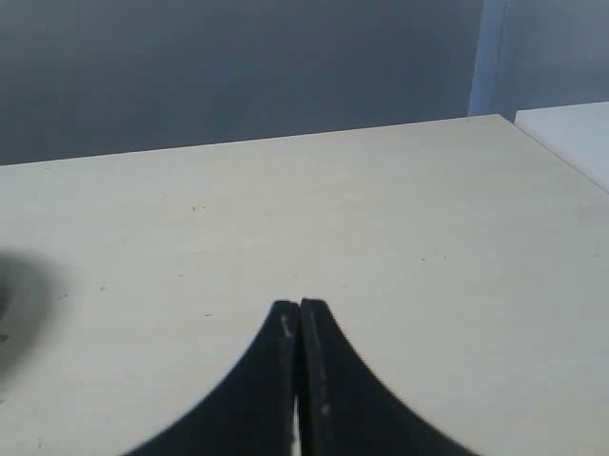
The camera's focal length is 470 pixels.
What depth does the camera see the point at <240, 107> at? 29.9 inches.
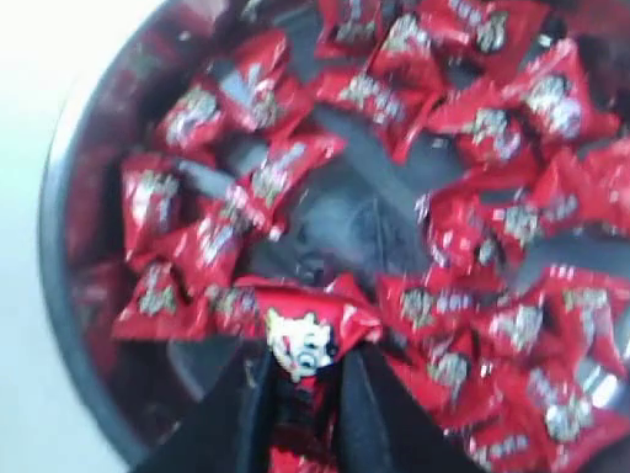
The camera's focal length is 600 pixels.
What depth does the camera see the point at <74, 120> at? 7.8 inches.
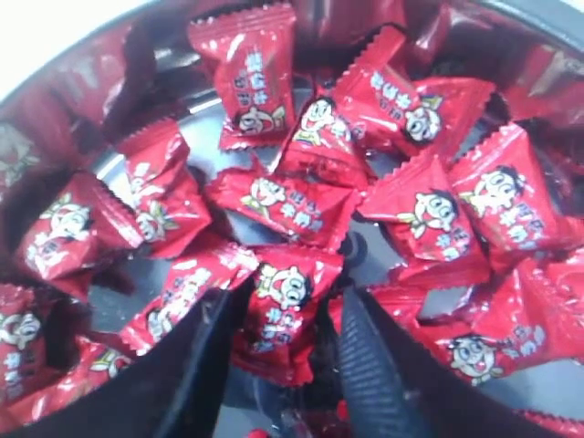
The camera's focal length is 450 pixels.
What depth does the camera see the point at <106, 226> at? 5.1 inches.
